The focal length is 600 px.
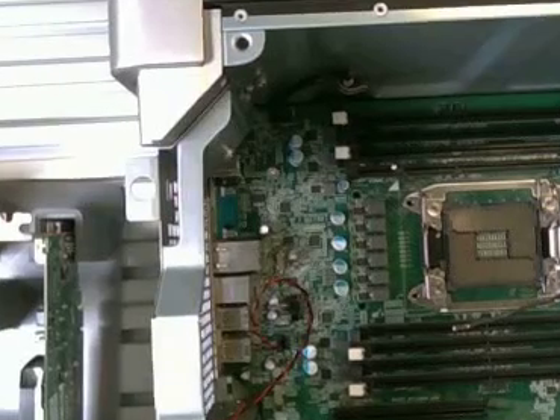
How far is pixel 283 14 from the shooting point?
0.215m

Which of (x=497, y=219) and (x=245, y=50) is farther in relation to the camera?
(x=497, y=219)

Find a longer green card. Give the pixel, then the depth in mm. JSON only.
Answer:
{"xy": [59, 351], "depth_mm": 315}

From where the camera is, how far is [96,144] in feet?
1.283

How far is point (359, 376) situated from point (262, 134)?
15.5cm

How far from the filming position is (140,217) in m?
0.227

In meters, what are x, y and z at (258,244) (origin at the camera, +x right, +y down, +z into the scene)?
(-0.012, 0.019, 0.333)

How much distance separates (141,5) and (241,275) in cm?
16.3

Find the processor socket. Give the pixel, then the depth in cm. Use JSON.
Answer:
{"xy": [489, 246], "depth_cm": 35.3}

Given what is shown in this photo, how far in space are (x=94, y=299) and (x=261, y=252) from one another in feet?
0.367

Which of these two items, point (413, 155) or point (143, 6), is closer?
point (143, 6)

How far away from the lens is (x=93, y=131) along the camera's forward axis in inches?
15.43

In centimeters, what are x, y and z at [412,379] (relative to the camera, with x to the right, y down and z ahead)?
(7.9, 10.1, 34.8)

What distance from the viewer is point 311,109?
0.365 meters

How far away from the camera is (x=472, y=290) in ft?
1.156

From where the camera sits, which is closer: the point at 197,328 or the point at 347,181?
the point at 197,328

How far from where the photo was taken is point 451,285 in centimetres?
35.1

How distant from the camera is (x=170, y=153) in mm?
230

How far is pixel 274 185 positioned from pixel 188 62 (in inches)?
6.11
